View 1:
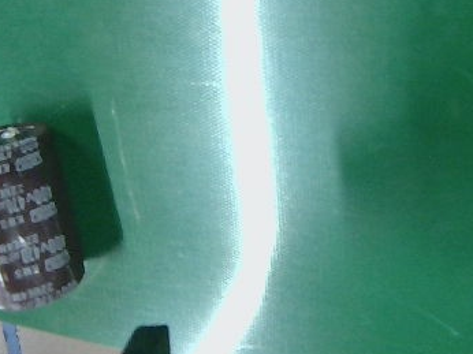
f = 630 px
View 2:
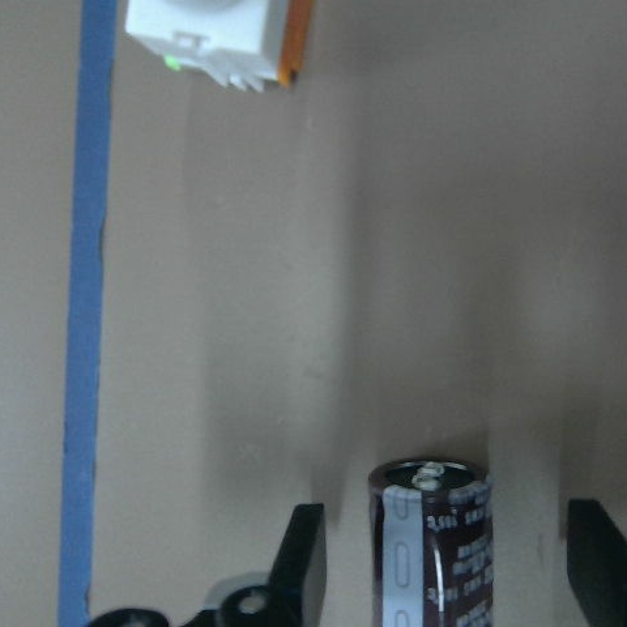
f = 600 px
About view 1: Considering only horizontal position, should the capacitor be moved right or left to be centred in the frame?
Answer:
right
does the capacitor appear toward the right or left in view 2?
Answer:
right
